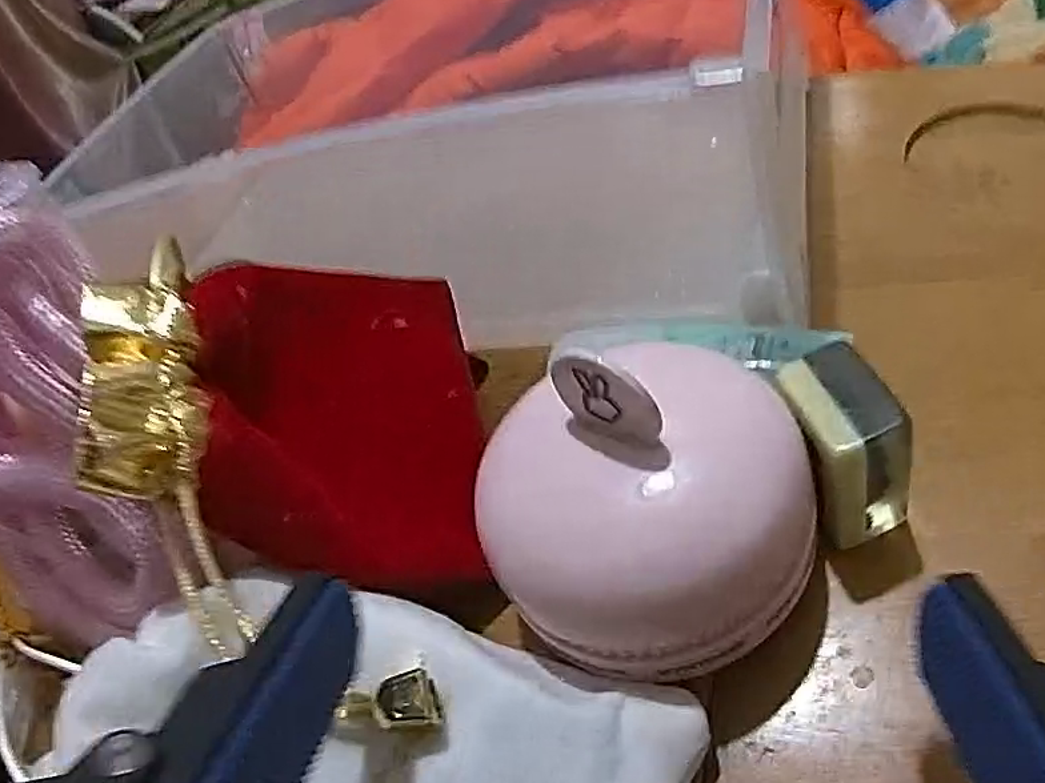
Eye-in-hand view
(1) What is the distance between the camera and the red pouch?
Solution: Roughly 15.8 centimeters
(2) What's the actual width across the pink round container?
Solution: Roughly 5.8 centimeters
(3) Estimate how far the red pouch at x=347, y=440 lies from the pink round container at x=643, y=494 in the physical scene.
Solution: Roughly 6.6 centimeters
